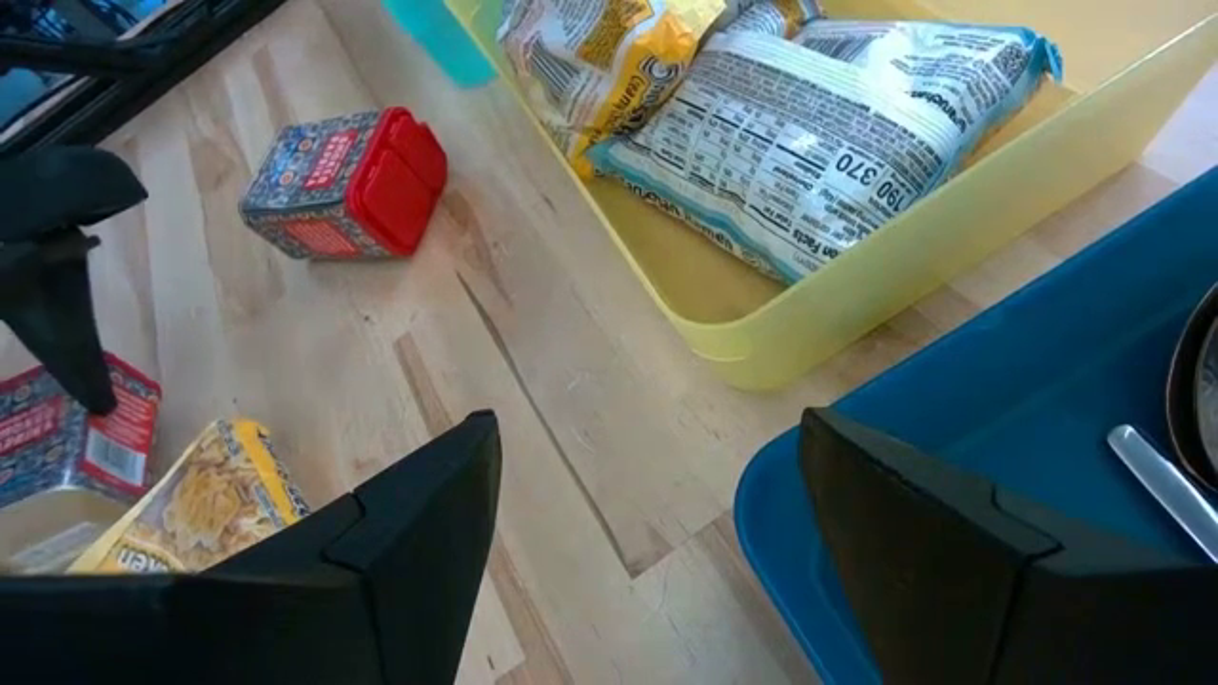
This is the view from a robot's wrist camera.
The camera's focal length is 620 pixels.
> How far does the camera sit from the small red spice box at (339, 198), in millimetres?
281 millimetres.
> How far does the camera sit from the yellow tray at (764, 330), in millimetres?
164 millimetres.
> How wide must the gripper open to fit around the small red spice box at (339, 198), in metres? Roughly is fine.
0.10 metres.
